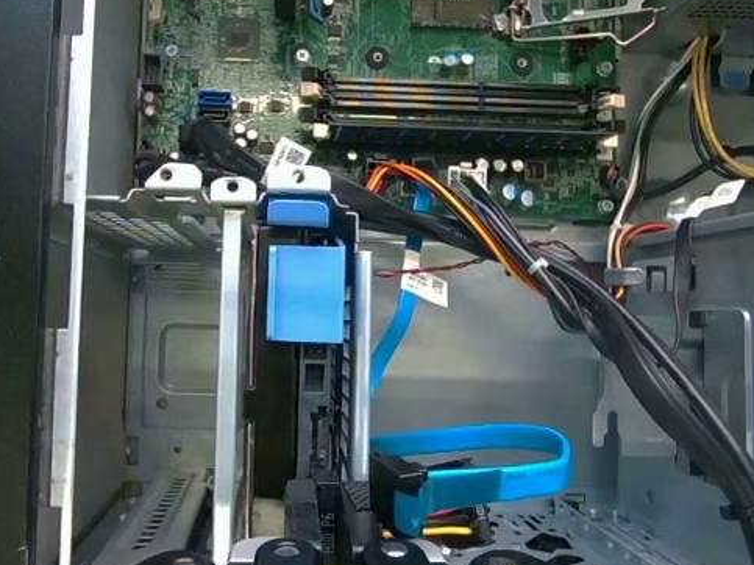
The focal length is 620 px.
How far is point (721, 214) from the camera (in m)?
0.239
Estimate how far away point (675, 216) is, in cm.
31.8
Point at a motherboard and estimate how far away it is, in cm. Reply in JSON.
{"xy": [333, 21], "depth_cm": 31.8}
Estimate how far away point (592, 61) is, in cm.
31.9
